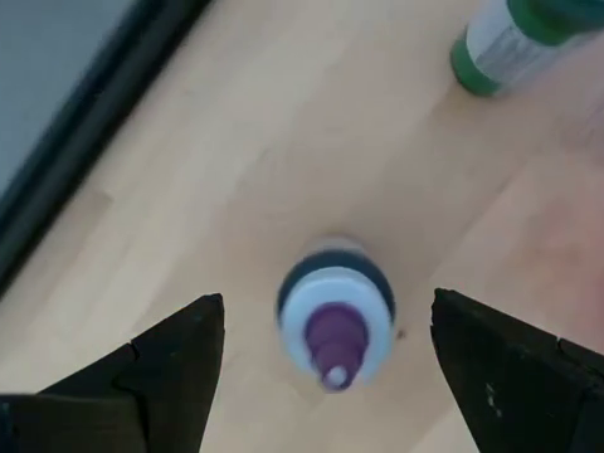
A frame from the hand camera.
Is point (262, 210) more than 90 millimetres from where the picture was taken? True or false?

True.

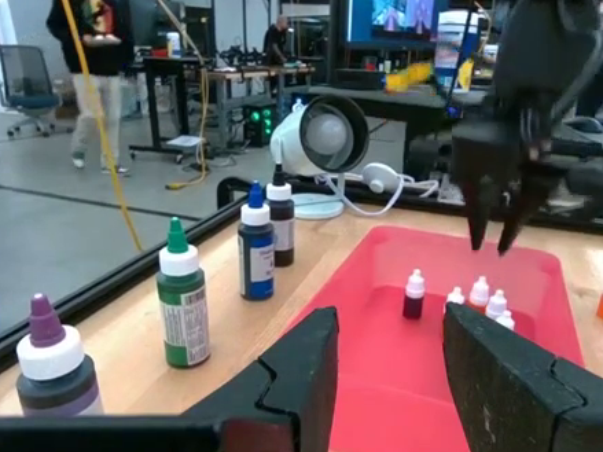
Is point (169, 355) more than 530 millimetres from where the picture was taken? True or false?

False.

